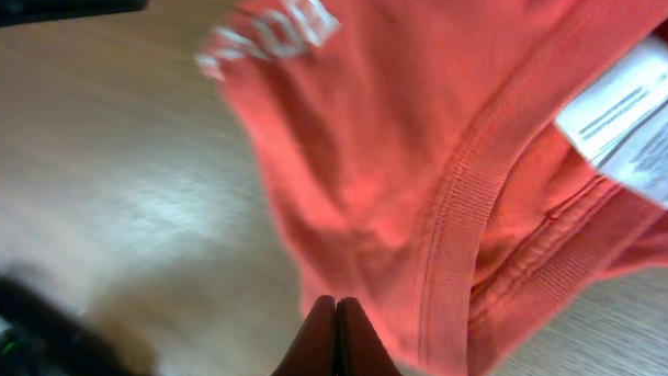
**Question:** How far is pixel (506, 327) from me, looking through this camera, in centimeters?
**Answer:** around 14.1 cm

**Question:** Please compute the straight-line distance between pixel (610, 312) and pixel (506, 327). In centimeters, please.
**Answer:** around 6.1 cm

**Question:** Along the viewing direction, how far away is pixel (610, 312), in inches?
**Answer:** around 6.3 in

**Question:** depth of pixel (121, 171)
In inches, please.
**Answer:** around 10.8 in

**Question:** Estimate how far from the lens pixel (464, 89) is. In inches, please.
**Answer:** around 5.5 in

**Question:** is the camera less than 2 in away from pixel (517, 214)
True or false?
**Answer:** false

